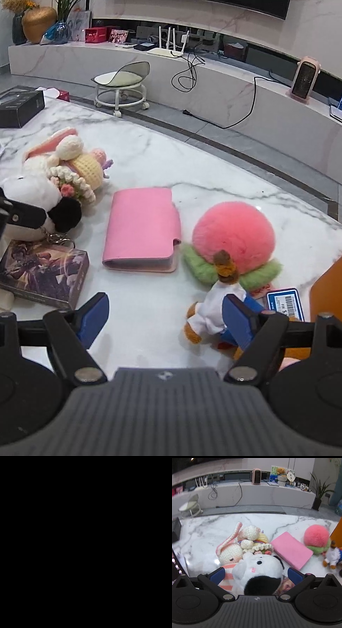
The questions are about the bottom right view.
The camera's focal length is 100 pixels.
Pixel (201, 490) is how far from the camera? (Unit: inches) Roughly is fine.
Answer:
Pixel (201, 490) sits about 40 inches away.
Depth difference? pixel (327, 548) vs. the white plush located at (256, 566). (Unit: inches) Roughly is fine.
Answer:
Pixel (327, 548) sits 5 inches further back.
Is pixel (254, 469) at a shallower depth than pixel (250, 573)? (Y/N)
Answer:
N
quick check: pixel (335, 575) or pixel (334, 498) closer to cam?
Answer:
Looks like pixel (335, 575).
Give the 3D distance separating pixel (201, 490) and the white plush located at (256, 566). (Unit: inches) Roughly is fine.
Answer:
The distance is about 54 inches.
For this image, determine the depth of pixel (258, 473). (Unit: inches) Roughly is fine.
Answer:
That's 40 inches.
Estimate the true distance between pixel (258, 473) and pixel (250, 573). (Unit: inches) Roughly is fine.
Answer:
roughly 51 inches
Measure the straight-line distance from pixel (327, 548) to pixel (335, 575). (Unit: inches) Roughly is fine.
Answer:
Estimated: 3 inches.
